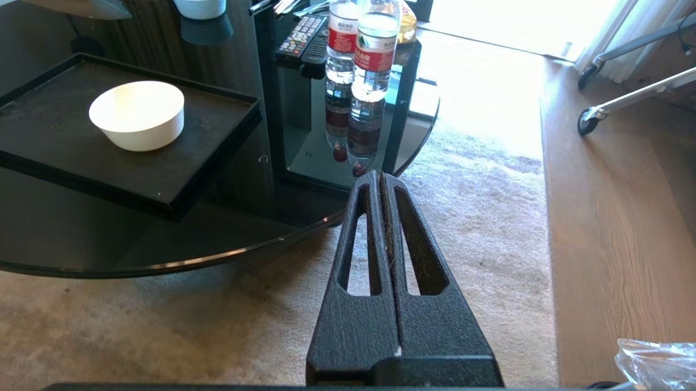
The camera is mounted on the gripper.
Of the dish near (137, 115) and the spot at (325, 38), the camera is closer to the dish near (137, 115).
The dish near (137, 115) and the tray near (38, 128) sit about 5.2 inches from each other.
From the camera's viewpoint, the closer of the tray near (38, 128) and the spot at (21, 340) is the tray near (38, 128).
